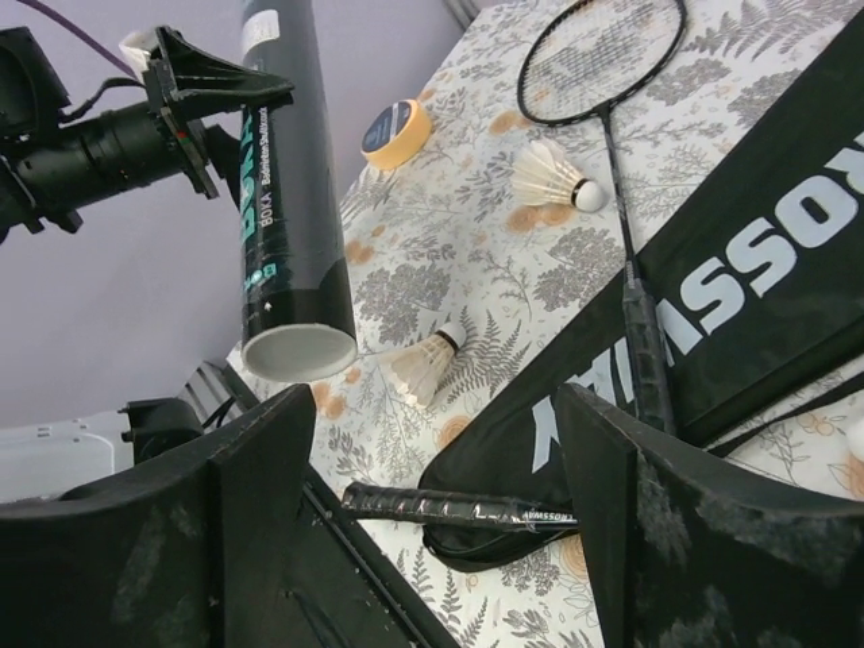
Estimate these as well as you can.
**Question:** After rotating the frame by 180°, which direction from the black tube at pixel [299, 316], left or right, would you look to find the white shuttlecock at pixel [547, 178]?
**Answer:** left

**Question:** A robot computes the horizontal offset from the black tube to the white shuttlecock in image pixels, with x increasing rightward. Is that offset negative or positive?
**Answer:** positive

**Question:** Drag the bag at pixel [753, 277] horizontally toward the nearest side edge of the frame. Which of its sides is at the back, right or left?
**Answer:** left

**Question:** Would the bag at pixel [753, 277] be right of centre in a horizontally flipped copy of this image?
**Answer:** no

